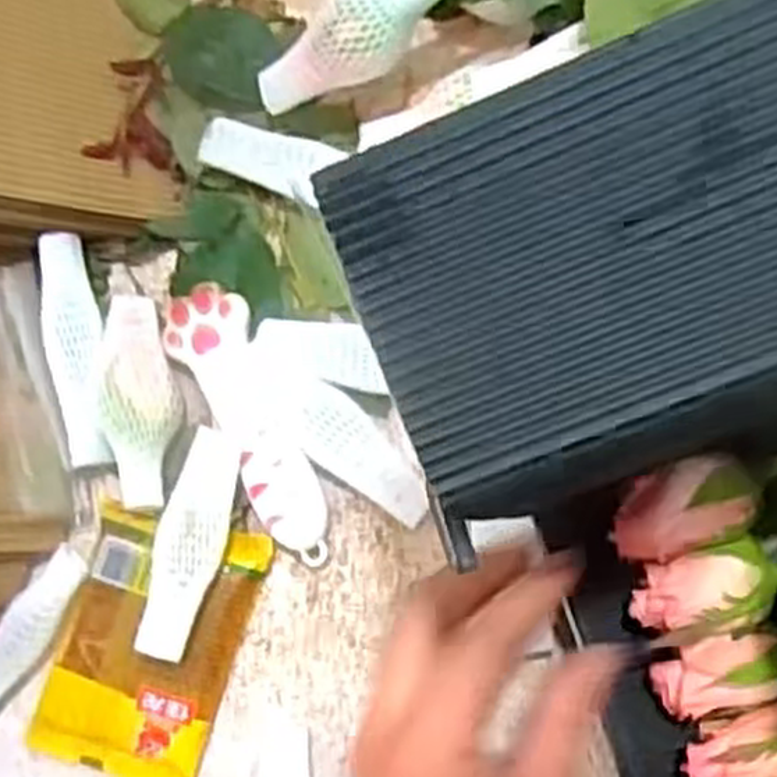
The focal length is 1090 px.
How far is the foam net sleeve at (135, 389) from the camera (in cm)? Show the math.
Endpoints: (139, 295), (139, 510)
Physical size ~ 8.5 cm
Size in the image = 510 - 295 = 215 px
Distance = focal length * physical size / size in the image = 1090 * 8.5 / 215 = 43.1 cm
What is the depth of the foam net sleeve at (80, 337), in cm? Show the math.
Endpoints: (65, 233), (83, 471)
Physical size ~ 9.5 cm
Size in the image = sqrt((83 - 65)**2 + (471 - 233)**2) = 239 px
Distance = focal length * physical size / size in the image = 1090 * 9.5 / 239 = 43.3 cm
